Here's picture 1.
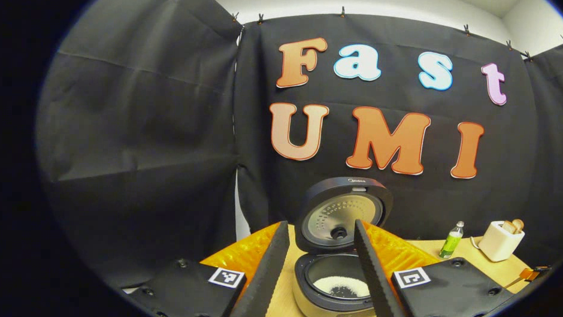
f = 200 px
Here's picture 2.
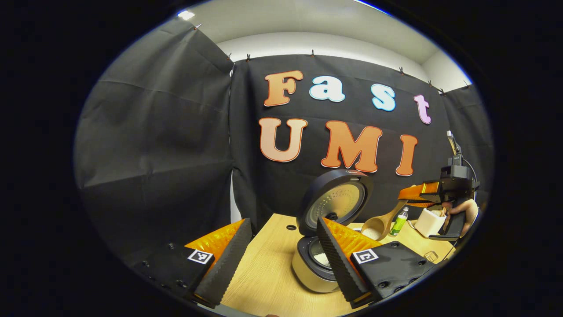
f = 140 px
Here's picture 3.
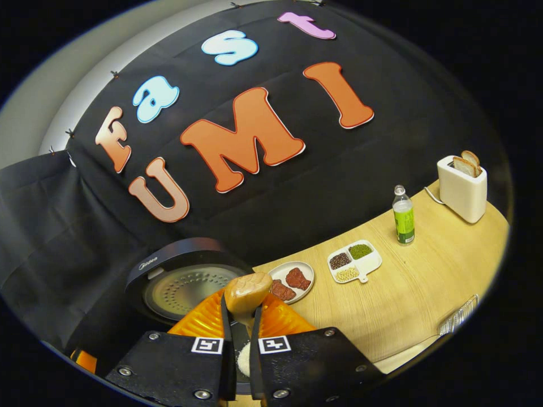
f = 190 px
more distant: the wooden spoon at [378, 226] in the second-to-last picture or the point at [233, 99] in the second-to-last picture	The point at [233, 99] in the second-to-last picture.
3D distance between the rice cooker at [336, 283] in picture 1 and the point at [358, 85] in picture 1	36.4 in.
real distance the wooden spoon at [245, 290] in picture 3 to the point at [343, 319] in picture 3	16.4 in.
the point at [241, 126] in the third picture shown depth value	22.7 in.
